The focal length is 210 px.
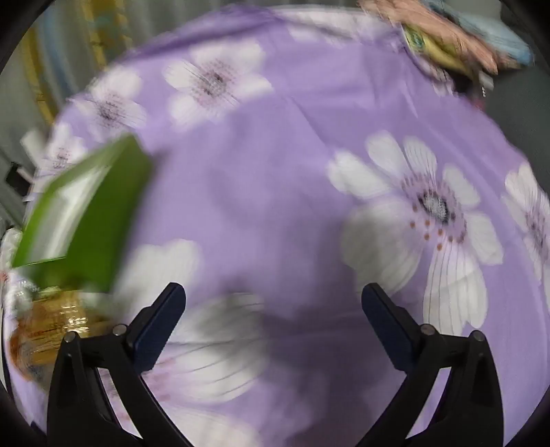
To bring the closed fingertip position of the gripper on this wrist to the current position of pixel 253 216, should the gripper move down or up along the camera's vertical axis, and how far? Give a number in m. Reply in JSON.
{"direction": "up", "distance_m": 0.044}

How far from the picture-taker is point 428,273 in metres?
0.136

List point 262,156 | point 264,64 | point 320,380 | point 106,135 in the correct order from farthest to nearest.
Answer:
point 106,135 > point 264,64 > point 262,156 > point 320,380

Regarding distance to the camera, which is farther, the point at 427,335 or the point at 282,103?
the point at 282,103

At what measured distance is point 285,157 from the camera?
0.237 metres

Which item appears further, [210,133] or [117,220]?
[210,133]

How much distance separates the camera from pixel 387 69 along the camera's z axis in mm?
277

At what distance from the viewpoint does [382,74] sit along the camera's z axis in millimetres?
280

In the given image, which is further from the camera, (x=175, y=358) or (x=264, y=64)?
(x=264, y=64)

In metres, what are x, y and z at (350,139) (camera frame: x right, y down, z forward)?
(0.096, -0.110, 0.247)

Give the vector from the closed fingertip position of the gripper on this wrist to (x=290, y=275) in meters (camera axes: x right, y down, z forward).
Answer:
(0.010, 0.002, 0.026)

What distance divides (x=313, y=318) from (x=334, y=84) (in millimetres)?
354

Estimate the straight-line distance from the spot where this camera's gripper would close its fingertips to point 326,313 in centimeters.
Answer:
4.3

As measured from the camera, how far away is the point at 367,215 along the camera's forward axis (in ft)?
0.573

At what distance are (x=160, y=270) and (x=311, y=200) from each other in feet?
0.521

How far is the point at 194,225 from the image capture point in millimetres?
200

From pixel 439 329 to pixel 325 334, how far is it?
9.1 centimetres

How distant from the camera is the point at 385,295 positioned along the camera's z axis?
9.1 cm

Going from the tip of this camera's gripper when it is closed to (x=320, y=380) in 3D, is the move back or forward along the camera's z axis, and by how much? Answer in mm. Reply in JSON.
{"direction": "back", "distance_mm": 23}

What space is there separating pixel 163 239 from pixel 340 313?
0.181 m

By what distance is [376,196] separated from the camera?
0.184 metres

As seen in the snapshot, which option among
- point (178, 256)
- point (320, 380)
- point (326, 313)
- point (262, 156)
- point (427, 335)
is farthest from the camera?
point (262, 156)

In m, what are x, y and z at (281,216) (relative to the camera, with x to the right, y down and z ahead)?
(0.004, -0.007, 0.188)

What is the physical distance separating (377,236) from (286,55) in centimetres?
36.1

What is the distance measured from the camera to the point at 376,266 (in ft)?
0.487

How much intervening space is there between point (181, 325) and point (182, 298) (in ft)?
0.201

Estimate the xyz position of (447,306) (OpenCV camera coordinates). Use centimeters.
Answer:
(13.5, 6.5, 11.6)
